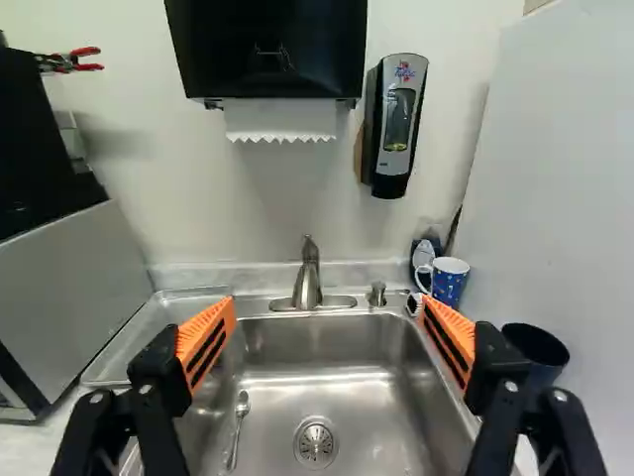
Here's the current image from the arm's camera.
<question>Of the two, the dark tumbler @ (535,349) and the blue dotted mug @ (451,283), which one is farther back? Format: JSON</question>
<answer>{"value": "blue dotted mug"}</answer>
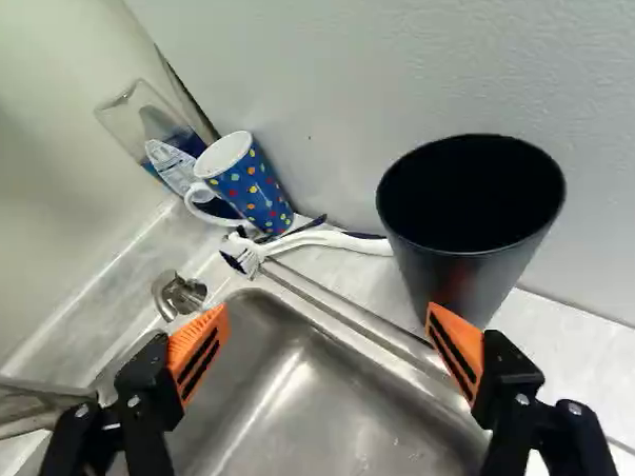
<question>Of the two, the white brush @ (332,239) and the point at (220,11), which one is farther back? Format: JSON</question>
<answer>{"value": "white brush @ (332,239)"}</answer>
